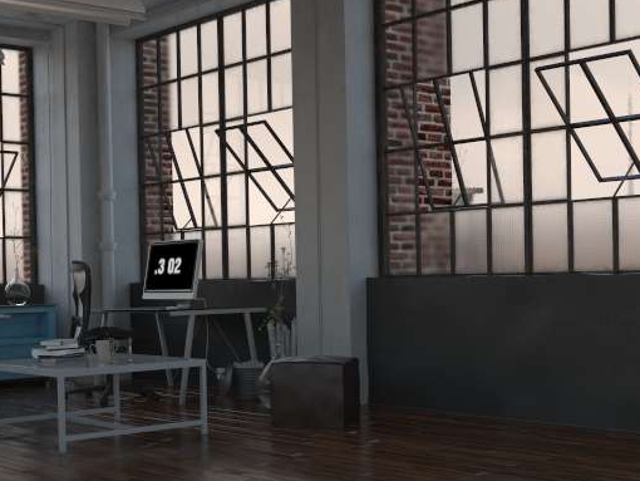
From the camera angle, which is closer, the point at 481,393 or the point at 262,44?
the point at 481,393

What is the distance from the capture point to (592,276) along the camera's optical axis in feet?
21.9

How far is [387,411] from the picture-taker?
7.55m

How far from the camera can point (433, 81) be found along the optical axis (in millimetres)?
7574

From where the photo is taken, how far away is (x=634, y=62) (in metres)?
6.37

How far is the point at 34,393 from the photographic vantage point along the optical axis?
8.98m

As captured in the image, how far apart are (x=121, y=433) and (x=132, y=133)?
474 centimetres

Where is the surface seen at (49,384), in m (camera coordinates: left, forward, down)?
(2.41, 9.72, 1.29)

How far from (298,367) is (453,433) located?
1.02 meters

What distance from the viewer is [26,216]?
1046 centimetres

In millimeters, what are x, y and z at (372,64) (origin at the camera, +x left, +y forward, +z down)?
(-365, 8137, -1258)

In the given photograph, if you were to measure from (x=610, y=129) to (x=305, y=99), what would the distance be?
2.33 meters

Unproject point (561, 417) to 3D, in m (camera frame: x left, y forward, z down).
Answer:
(-1.45, 6.81, 1.07)

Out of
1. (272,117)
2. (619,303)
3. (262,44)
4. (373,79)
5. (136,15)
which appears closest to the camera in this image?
(619,303)

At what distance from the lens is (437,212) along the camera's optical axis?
7.75 m

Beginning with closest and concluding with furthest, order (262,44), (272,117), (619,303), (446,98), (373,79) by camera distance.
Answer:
(619,303)
(446,98)
(373,79)
(262,44)
(272,117)

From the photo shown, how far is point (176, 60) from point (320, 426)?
173 inches

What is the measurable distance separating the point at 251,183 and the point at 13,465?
35483 mm

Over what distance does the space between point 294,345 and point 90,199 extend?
109 inches

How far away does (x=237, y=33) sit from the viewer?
367 inches

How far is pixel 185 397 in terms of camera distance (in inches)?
321

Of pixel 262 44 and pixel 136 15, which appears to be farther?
pixel 262 44
